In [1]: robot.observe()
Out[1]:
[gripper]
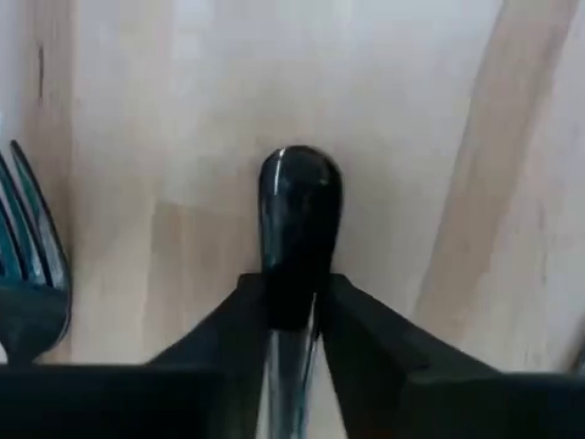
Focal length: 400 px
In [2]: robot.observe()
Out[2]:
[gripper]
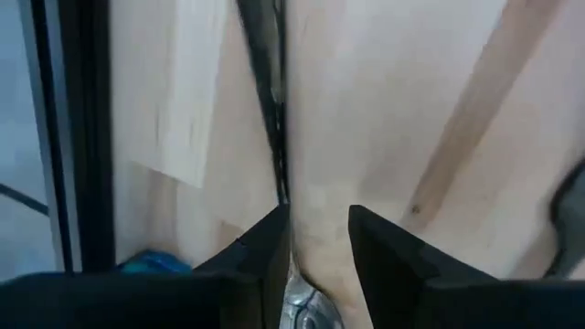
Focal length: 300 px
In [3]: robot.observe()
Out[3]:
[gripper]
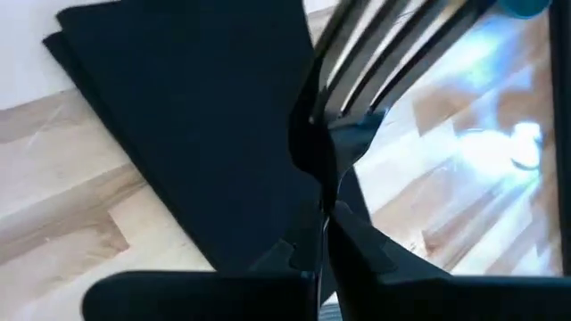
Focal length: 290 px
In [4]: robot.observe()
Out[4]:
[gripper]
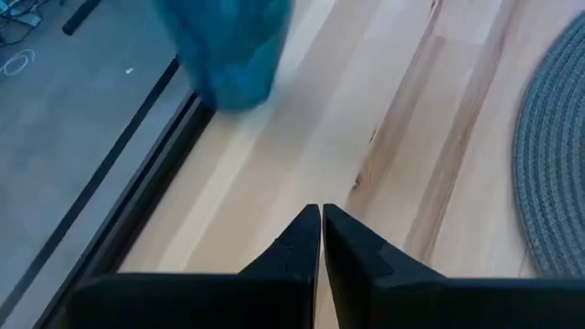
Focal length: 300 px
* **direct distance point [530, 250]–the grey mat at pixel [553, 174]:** 1.8 inches.
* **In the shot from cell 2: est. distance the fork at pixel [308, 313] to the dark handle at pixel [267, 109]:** 3.9 inches.
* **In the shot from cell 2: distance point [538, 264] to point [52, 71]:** 7.9 inches.
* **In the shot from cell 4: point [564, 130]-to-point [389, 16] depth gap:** 2.8 inches.
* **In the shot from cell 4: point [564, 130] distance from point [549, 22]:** 3.3 inches.
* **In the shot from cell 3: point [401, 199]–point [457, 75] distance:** 5.4 inches.
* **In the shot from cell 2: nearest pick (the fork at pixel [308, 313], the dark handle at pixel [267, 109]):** The dark handle.
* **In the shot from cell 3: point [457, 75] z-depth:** 11.2 inches.
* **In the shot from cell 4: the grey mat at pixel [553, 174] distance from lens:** 6.6 inches.
